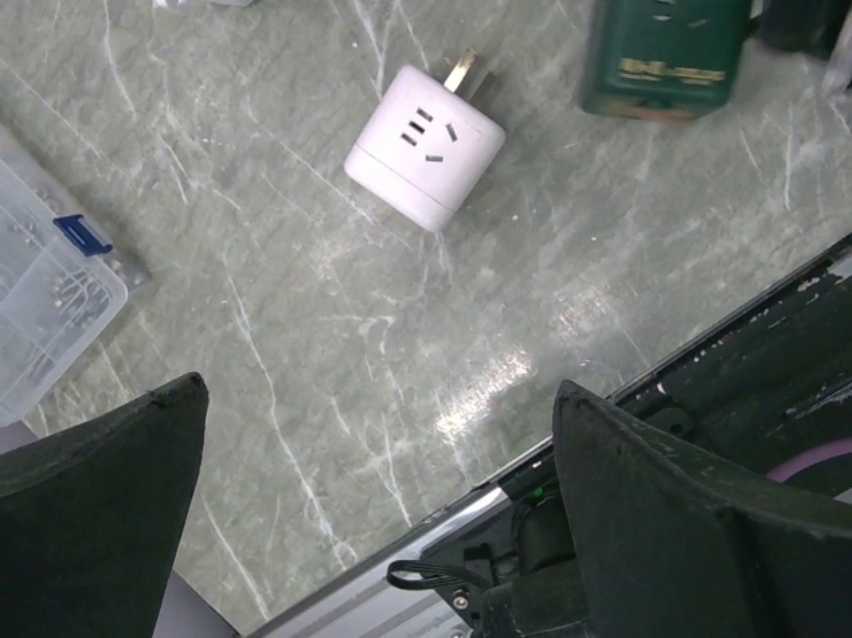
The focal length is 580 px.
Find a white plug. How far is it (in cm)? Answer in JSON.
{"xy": [430, 141], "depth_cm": 26.1}
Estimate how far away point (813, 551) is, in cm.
5.3
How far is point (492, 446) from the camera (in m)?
0.364
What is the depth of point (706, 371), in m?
0.329
